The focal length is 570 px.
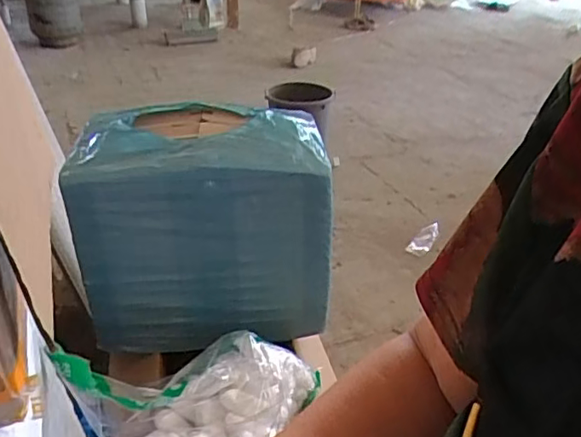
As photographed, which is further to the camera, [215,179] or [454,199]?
[454,199]

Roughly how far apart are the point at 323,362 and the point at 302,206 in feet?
1.09

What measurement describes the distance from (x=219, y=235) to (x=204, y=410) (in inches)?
10.68

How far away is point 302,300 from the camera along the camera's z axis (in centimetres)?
104.8

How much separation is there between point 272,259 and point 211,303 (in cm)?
13.0

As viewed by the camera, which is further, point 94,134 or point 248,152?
point 94,134

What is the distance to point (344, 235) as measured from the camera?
1.89 meters

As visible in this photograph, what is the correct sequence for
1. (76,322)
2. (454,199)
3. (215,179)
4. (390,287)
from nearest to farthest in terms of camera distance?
1. (215,179)
2. (76,322)
3. (390,287)
4. (454,199)

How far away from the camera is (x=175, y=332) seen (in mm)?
1020

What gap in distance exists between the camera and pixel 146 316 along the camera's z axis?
988 millimetres

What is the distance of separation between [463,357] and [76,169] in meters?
0.74

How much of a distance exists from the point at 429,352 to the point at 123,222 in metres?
0.65

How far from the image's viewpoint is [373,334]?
1.47 m

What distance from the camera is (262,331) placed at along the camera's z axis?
1055 mm

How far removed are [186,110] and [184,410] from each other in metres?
0.53

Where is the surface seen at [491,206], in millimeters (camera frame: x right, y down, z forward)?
(101, -6, 288)

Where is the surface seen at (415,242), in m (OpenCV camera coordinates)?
(0.406, 0.079, 1.868)

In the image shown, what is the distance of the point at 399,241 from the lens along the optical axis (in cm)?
191.5

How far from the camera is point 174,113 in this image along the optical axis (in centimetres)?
106.9

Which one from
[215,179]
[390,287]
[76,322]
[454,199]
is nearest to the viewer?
[215,179]

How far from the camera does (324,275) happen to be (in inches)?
40.84

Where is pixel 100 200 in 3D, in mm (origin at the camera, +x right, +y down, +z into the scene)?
(-291, -28, 881)
